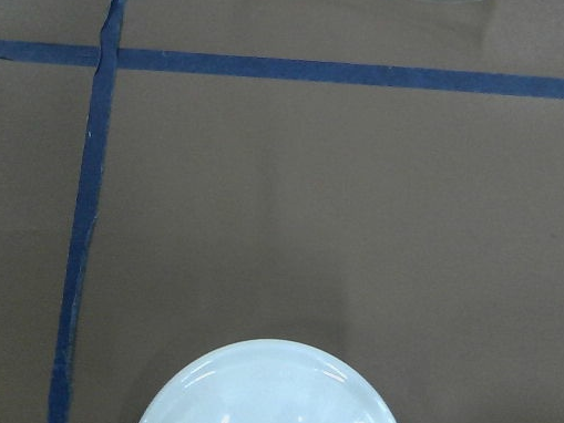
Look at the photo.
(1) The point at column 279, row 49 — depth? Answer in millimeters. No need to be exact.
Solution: I'd estimate 235 millimetres.
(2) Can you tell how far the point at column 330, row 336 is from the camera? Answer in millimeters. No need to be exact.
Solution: It's roughly 217 millimetres from the lens.
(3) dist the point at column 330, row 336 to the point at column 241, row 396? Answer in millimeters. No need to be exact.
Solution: They're about 44 millimetres apart.
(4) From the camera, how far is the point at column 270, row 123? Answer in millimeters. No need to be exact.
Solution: Somewhere near 230 millimetres.
